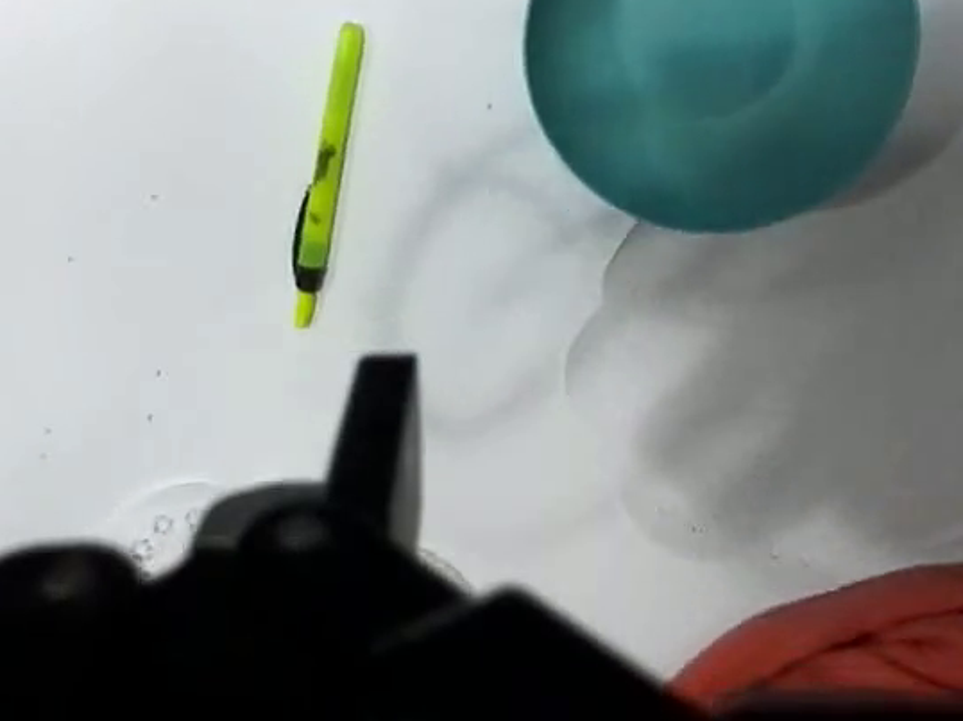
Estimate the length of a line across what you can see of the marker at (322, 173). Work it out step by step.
Real size ≈ 15.8 cm
Edges: (297, 328), (348, 24)
Size in pixels = sqrt((348 - 297)^2 + (328 - 24)^2) = 308 px
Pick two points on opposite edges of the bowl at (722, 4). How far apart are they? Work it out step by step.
Real size ≈ 18.1 cm
Edges: (525, 37), (919, 37)
Size in pixels = 919 - 525 = 394 px
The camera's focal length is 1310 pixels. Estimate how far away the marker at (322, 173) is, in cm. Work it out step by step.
Distance from the camera = focal length * real size / size in pixels = 1310 * 15.8 / 308 = 67.2 cm
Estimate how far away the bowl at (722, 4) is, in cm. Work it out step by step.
Distance from the camera = focal length * real size / size in pixels = 1310 * 18.1 / 394 = 60.2 cm
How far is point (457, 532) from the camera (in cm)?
71.3
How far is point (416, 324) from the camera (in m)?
0.679
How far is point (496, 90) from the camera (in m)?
0.644
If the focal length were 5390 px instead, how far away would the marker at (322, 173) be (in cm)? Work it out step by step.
Distance from the camera = focal length * real size / size in pixels = 5390 * 15.8 / 308 = 276.5 cm
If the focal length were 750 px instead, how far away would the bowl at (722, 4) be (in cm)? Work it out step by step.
Distance from the camera = focal length * real size / size in pixels = 750 * 18.1 / 394 = 34.5 cm
